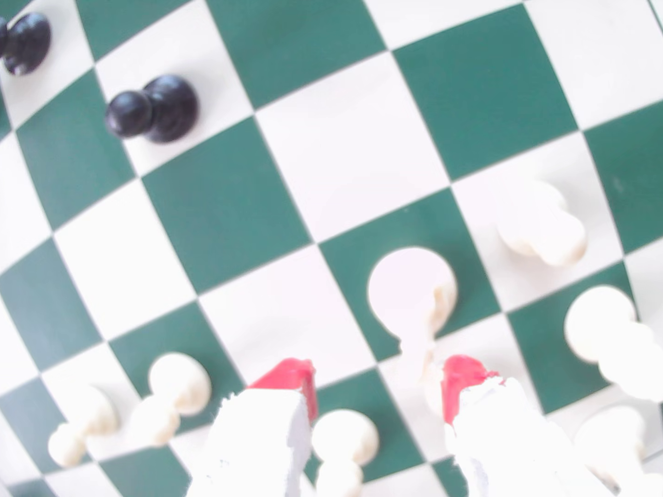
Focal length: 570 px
**Question:** Please identify which of pixel (x=140, y=371) and pixel (x=430, y=151) is nearest the camera. Tell me briefly.
**Answer:** Pixel (x=430, y=151) is closer.

**Question:** distance camera pixel (x=304, y=251)
I need it in cm. Tell me briefly.
**Answer:** That's 14.3 cm.

**Question:** Distance of pixel (x=561, y=402) from the lens in cm? Tell me briefly.
**Answer:** It's 14.7 cm away.

